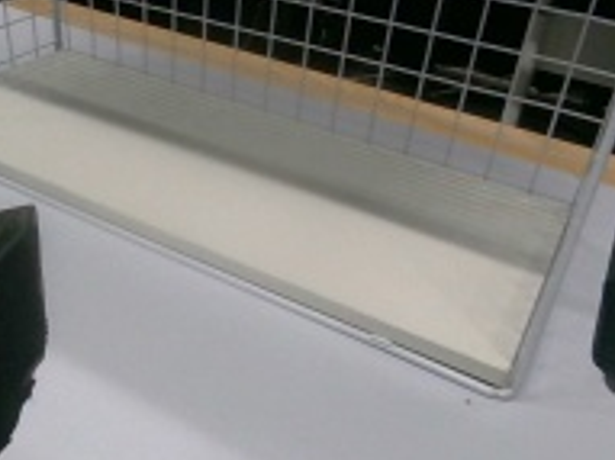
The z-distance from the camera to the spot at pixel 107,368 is 11.5 inches.
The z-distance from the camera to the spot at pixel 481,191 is 16.6 inches.
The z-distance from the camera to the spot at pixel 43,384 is 11.0 inches.
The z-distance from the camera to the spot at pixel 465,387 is 12.2 inches.
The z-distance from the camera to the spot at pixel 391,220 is 15.2 inches.
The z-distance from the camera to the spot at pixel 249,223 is 14.5 inches.
